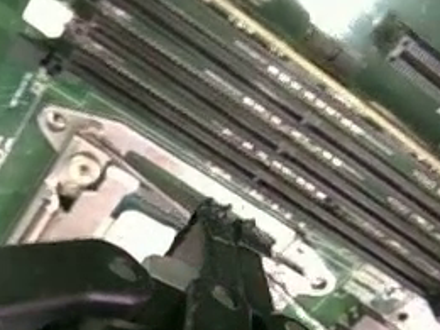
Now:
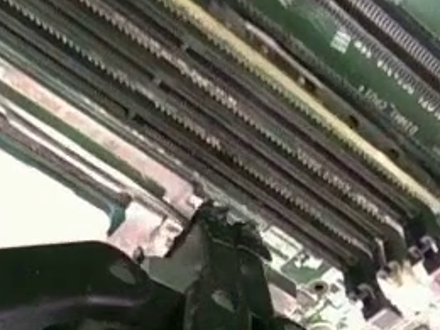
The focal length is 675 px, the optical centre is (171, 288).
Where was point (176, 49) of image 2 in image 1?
[296, 124]
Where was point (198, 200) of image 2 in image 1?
[306, 247]
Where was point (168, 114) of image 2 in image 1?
[283, 175]
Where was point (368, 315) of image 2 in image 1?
out of view
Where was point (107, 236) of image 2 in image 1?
hidden
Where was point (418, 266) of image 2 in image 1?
out of view
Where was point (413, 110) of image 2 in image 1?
out of view
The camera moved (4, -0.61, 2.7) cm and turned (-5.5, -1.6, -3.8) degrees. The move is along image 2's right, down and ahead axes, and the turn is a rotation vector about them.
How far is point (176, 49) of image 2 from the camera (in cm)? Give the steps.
In image 1: (296, 124)
Lens distortion: small
Corrected for the turn = (296, 124) rotated by (5.5, 1.6, 3.8) degrees = (333, 62)
Disparity in x = 333 - 176 = 157 px
Pixels from centre = 333 - 171 = 162 px
Depth = (focal length * move right - pixels from centre * move ahead) / disparity = (675 * 4 - 162 * 2.7) / 157 = (2700 - 437.4) / 157 = 2262.6 / 157 = 14.4 cm
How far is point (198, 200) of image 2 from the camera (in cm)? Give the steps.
In image 1: (306, 247)
Lens distortion: small
Corrected for the turn = (306, 247) rotated by (5.5, 1.6, 3.8) degrees = (332, 191)
Disparity in x = 332 - 198 = 134 px
Pixels from centre = 332 - 171 = 161 px
Depth = (focal length * move right - pixels from centre * move ahead) / disparity = (675 * 4 - 161 * 2.7) / 134 = (2700 - 434.7) / 134 = 2265.3 / 134 = 16.9 cm
